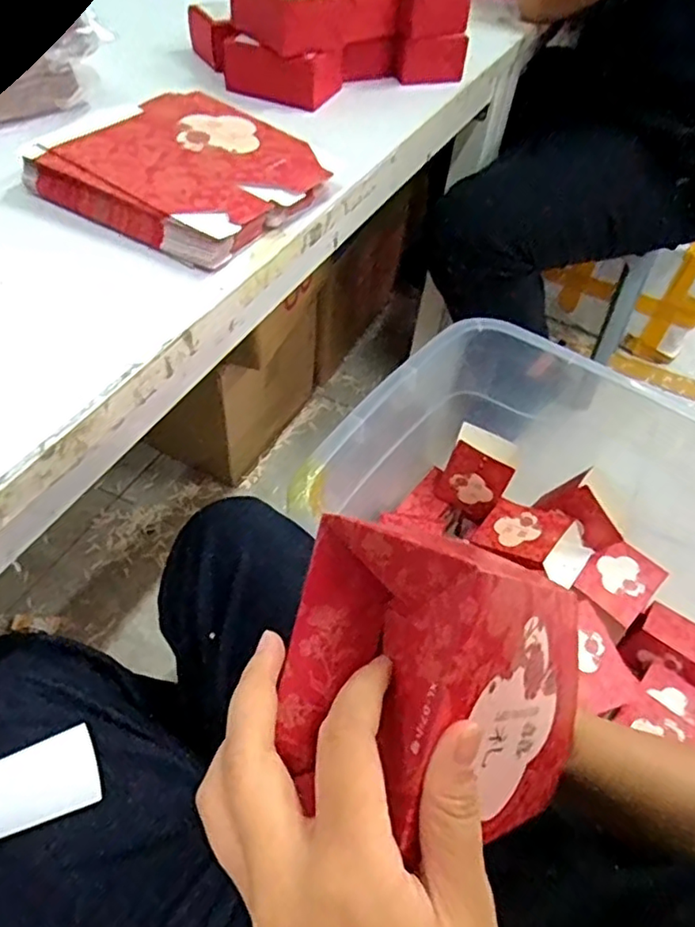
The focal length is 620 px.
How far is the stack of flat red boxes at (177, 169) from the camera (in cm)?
49.3
